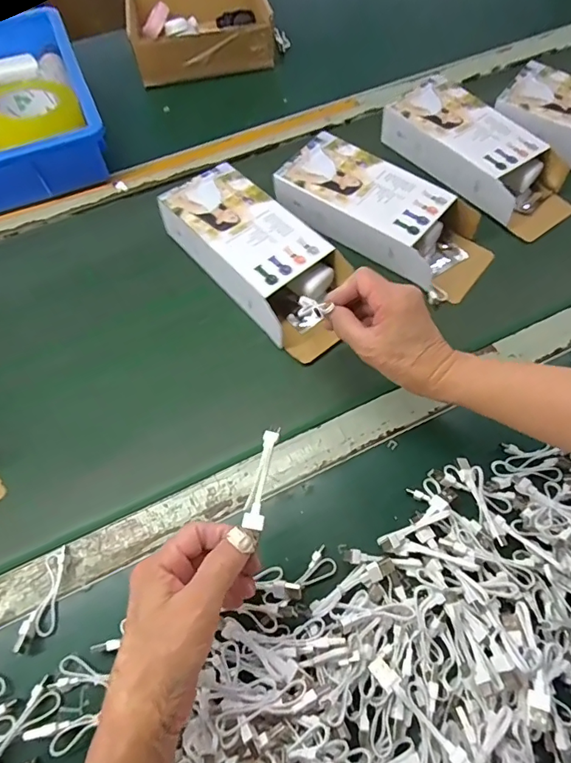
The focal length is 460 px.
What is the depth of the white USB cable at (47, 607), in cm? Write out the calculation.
Edges: (65, 545), (24, 653)
Actual size ≈ 9.2 cm
Size in the image = √((65 − 24)² + (653 − 545)²) = 116 px
Distance from the camera = focal length × actual size ÷ size in the image = 460 × 9.2 ÷ 116 = 36.5 cm
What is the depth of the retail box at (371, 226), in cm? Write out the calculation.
Edges: (292, 157), (481, 274)
Actual size ≈ 26.0 cm
Size in the image = √((481 − 292)² + (274 − 157)²) = 222 px
Distance from the camera = focal length × actual size ÷ size in the image = 460 × 26.0 ÷ 222 = 53.9 cm
